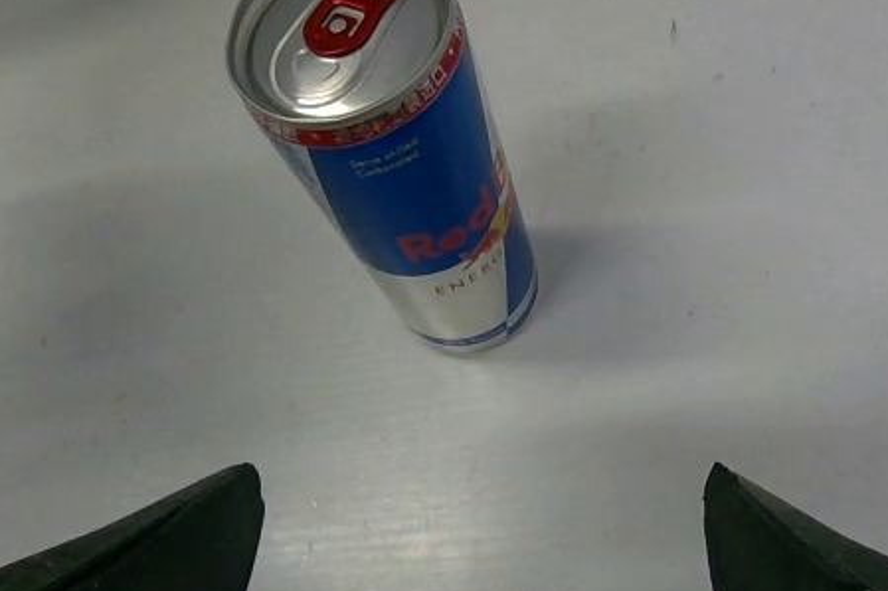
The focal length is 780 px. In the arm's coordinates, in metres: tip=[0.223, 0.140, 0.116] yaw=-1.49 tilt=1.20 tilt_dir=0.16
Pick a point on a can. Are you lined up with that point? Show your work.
Can: pixel (353, 70)
Going straight down, the gripper lands at: (564, 555)
Offset right in the image ≈ -0.023 m
Offset up in the image ≈ 0.087 m
Image right, in the arm's axes = (cos(yaw), sin(yaw)) = (cos(-1.49), sin(-1.49)) = (0.081, -0.997)
Image up, in the arm's axes = (-sin(yaw), cos(yaw)) = (0.997, 0.081)
Move = offset right * image right + offset up * image up = -0.023 * (0.081, -0.997) + 0.087 * (0.997, 0.081) = (0.085, 0.030) m
New position = tip + move = (0.223, 0.140) + (0.085, 0.030) = (0.308, 0.170) m
Length of the move = sqrt(0.085^2 + 0.030^2) = 0.090 m
Lined up (within 0.02 m)? 0.090 >= 0.02, so no
